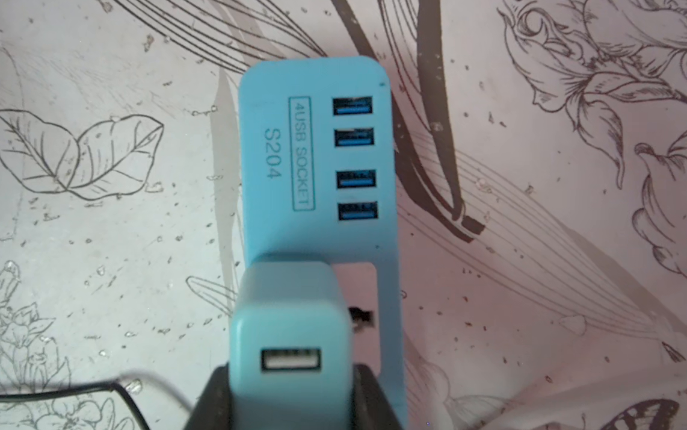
From the camera's point of view, is the blue power strip at 317,169 more than 200 millimeters away? True or false? Answer: false
Say whether the blue adapter at 289,325 sits closer to the lens than point 156,377 does. True or false? Answer: true
Is distance camera to point 637,311 smaller than 90 millimeters? True or false? Answer: false
